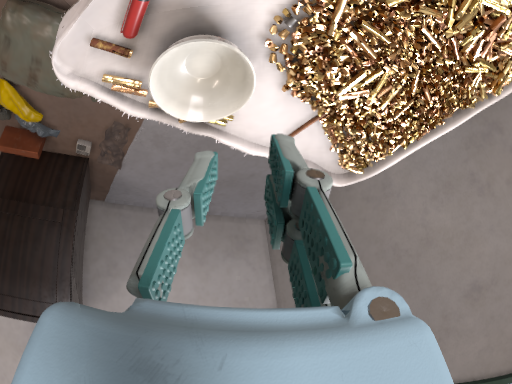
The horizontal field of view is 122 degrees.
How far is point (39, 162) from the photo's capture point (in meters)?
0.853

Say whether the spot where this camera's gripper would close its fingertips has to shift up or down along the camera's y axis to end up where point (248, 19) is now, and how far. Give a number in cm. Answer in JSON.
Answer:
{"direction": "up", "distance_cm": 18.1}

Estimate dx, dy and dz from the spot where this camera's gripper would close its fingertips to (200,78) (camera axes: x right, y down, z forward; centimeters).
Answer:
(-6.2, -13.6, 14.2)

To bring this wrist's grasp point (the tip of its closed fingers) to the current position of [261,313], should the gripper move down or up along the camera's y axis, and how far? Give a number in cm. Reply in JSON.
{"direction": "down", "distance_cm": 3.0}

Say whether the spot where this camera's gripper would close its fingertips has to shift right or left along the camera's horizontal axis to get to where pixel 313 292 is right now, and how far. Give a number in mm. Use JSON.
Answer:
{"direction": "right", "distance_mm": 27}

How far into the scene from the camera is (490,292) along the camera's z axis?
643 mm

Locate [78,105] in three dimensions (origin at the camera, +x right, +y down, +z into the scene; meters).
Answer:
(-0.705, -0.344, 0.730)

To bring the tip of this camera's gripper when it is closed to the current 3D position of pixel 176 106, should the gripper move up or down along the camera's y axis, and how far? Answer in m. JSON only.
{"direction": "up", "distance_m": 0.097}

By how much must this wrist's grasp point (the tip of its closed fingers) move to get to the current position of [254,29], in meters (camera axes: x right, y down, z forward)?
(0.006, -0.176, 0.097)

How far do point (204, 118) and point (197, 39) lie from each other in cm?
11.1

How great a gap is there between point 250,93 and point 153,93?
0.108m

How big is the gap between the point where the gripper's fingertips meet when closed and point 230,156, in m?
1.122

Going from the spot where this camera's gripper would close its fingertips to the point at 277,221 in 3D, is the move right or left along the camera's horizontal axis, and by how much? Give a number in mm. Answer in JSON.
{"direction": "right", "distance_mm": 17}

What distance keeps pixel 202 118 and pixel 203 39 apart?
0.364 feet

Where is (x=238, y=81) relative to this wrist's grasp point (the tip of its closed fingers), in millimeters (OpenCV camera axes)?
(-13, -125, 133)

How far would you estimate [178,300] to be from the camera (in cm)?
148.4

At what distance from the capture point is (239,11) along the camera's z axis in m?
0.204

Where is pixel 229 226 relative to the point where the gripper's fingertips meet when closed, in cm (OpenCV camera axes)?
(-21.3, 29.4, 185.3)

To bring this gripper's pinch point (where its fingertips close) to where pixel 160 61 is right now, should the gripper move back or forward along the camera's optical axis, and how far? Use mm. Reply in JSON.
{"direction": "forward", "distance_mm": 71}

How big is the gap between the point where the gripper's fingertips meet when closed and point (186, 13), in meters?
0.202
